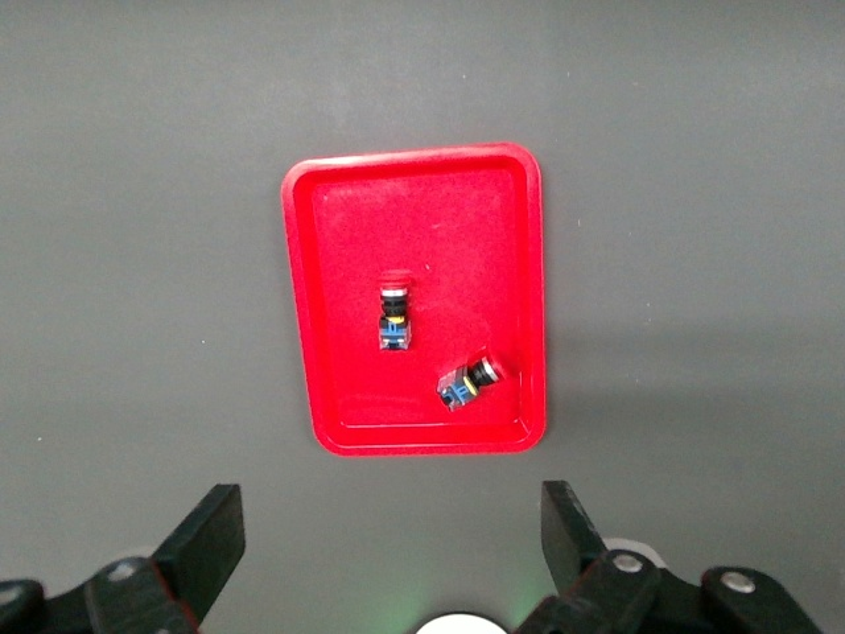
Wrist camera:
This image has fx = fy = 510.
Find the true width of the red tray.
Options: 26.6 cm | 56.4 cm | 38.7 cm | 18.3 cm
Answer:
26.6 cm
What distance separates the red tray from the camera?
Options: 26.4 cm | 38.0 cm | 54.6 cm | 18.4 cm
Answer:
54.6 cm
